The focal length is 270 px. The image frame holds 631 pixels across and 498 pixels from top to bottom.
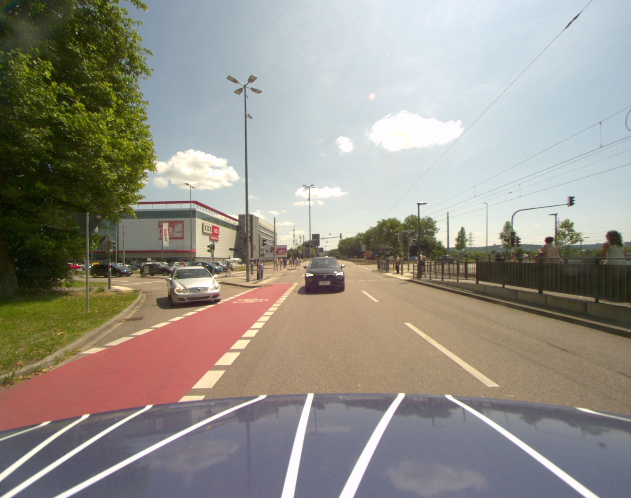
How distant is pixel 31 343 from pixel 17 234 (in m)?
8.52

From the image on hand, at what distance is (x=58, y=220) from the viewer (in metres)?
10.5

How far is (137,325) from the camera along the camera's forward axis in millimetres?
7276

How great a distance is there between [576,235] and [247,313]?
51559mm

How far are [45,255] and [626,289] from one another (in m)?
16.7

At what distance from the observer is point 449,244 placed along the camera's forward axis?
67918mm

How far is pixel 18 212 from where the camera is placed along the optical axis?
11132 millimetres

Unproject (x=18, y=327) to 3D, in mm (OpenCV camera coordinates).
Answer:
(-7170, 1904, 6298)

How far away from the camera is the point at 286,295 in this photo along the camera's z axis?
12109 millimetres

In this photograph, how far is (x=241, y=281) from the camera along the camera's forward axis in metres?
20.9

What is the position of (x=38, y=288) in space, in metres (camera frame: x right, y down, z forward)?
(-11.75, 1.69, 11.13)

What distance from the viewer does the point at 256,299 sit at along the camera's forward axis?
1143cm

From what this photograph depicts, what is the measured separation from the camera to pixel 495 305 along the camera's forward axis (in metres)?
8.07

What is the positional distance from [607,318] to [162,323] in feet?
34.0

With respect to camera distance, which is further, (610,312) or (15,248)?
(15,248)

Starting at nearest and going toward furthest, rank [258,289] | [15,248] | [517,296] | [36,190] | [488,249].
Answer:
[517,296], [36,190], [15,248], [258,289], [488,249]

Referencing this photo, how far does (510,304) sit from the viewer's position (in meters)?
7.98

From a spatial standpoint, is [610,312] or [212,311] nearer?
[610,312]

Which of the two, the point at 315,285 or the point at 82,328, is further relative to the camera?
the point at 315,285

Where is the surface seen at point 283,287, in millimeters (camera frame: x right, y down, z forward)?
(-1927, 2301, 15917)

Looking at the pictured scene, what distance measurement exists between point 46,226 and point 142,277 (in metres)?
22.7

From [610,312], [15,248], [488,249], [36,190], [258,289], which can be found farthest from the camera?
[488,249]

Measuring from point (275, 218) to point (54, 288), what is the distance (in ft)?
189
